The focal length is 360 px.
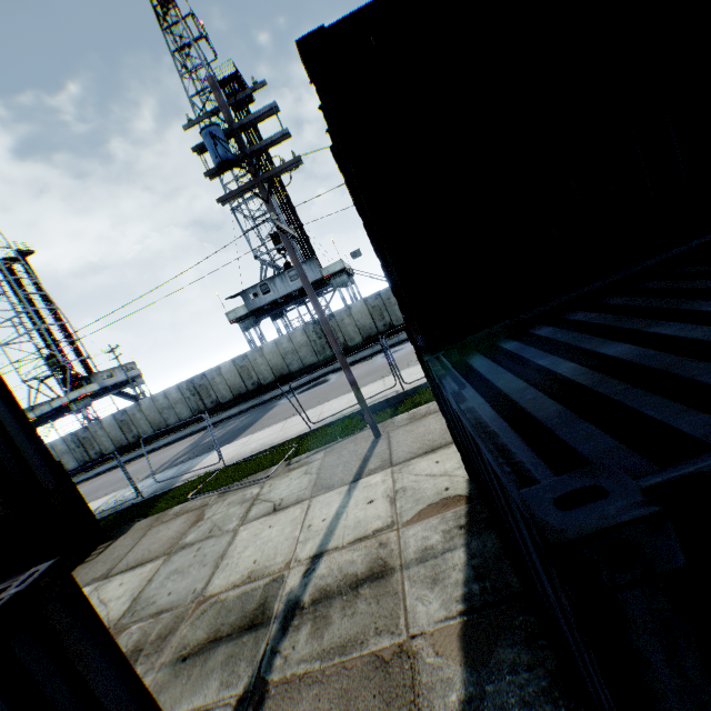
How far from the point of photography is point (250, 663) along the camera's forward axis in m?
4.72

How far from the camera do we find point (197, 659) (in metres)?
5.20

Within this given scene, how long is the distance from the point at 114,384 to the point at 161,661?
44647 mm

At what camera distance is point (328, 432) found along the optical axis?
1204cm

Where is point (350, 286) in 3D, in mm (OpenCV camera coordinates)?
(-428, -5945, 30438)

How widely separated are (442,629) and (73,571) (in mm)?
11628

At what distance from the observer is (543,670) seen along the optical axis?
129 inches

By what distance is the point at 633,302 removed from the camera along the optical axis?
2641 millimetres

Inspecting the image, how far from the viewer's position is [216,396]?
2767cm

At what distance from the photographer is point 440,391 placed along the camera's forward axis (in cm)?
328

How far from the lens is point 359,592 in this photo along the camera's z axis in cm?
505

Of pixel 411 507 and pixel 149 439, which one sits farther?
pixel 149 439

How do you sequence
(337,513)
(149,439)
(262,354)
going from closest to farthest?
1. (337,513)
2. (262,354)
3. (149,439)

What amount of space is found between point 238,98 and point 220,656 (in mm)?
11154

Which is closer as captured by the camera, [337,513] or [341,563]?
[341,563]

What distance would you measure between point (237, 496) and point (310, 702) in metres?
7.12

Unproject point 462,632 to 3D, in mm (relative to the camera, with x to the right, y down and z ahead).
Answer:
(1177, 3044, 3904)

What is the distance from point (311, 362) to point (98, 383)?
28.2 metres

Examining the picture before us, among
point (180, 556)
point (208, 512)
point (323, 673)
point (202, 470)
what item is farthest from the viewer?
point (202, 470)

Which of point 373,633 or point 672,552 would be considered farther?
point 373,633

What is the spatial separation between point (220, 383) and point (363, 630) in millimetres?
25323

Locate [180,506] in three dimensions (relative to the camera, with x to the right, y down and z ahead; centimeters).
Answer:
(-575, 495, 1168)

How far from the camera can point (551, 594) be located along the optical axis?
5.18ft
